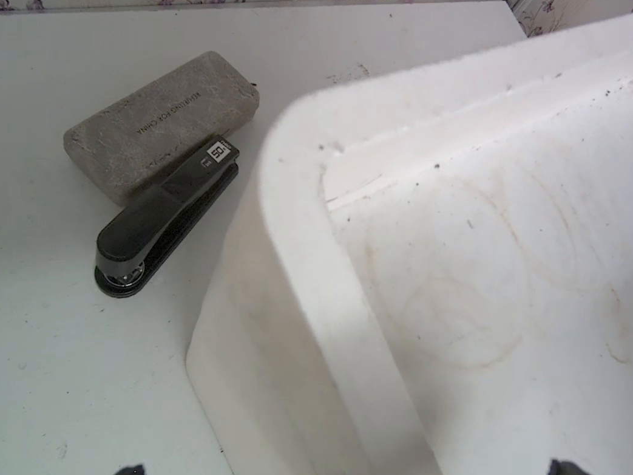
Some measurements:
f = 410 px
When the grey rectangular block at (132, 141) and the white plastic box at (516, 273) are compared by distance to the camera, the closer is the white plastic box.
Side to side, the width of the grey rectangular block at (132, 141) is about 68 millimetres.
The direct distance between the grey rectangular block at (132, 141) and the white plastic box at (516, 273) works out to 312 millimetres.
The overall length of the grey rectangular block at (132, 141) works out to 160 millimetres.
